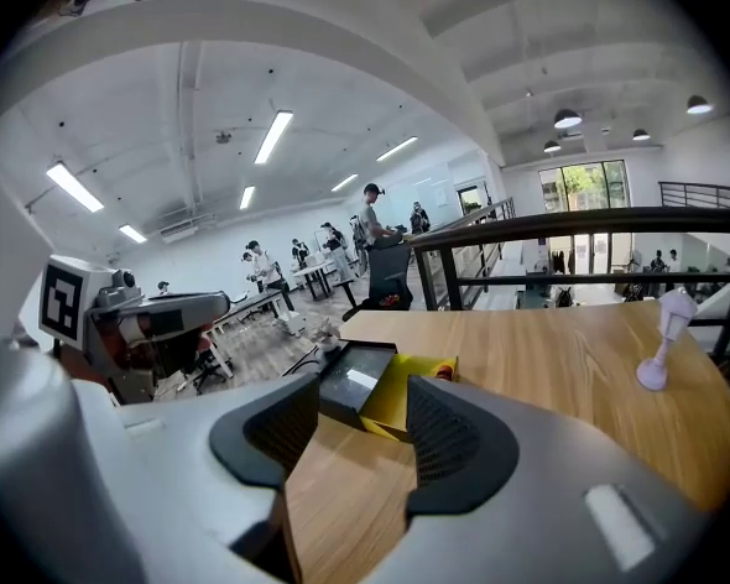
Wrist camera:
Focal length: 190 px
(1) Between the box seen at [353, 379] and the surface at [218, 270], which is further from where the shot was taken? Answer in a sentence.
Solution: The surface at [218, 270] is deeper.
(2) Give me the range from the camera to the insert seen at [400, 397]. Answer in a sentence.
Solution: It's 0.37 m away.
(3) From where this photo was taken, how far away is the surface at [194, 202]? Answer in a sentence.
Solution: The depth is 3.47 m.
